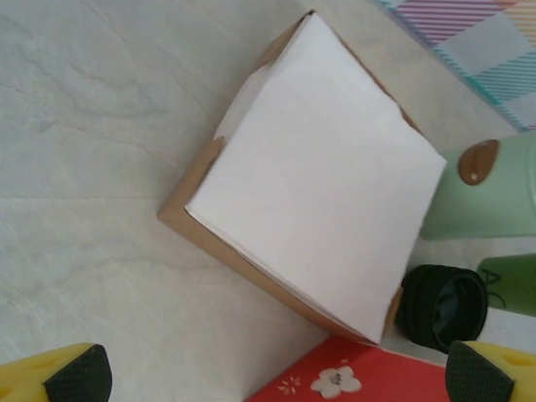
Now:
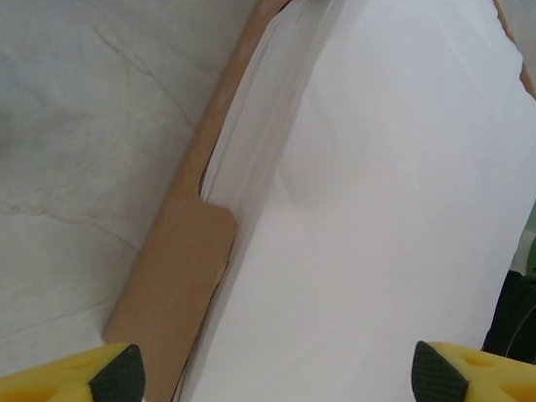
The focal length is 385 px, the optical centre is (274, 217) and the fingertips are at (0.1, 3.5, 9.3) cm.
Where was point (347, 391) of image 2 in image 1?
[282, 248]
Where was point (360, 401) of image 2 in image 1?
[292, 261]
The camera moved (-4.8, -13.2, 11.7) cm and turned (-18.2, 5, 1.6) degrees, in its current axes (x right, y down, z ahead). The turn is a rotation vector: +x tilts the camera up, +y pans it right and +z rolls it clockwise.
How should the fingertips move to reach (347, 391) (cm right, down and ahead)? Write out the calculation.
Same point in image 1: (282, 248)
Lens distortion: small
Corrected for the turn = (282, 248) rotated by (18.2, -5, -1.6) degrees = (247, 124)
Disparity in y = 124 - 391 = -267 px
Pixels from centre = 124 - 217 = -93 px
Depth = (focal length * move down - pixels from centre * move ahead) / disparity = (385 * (-13.2) - (-93) * 11.7) / (-267) = (-5082 - (-1088.1)) / (-267) = -3993.9 / (-267) = 15.0 cm
Right of the camera = (x - centre x) * depth / focal length = (347 - 274) * 15.0 / 385 = 2.8 cm
Down from the camera = (y - centre y) * depth / focal length = (391 - 217) * 15.0 / 385 = 6.8 cm
Offset = (right, down, depth) - fingertips = (2.8, 6.8, 15.0) - (0.1, 3.5, 9.3) = (2.7, 3.3, 5.7) cm
Between the fingers? no
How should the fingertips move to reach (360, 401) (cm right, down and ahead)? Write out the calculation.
Same point in image 1: (292, 261)
Lens distortion: small
Corrected for the turn = (292, 261) rotated by (18.2, -5, -1.6) degrees = (258, 137)
Disparity in y = 137 - 401 = -264 px
Pixels from centre = 137 - 217 = -80 px
Depth = (focal length * move down - pixels from centre * move ahead) / disparity = (385 * (-13.2) - (-80) * 11.7) / (-264) = (-5082 - (-936)) / (-264) = -4146 / (-264) = 15.7 cm
Right of the camera = (x - centre x) * depth / focal length = (360 - 274) * 15.7 / 385 = 3.5 cm
Down from the camera = (y - centre y) * depth / focal length = (401 - 217) * 15.7 / 385 = 7.5 cm
Offset = (right, down, depth) - fingertips = (3.5, 7.5, 15.7) - (0.1, 3.5, 9.3) = (3.4, 4.0, 6.4) cm
Between the fingers? no
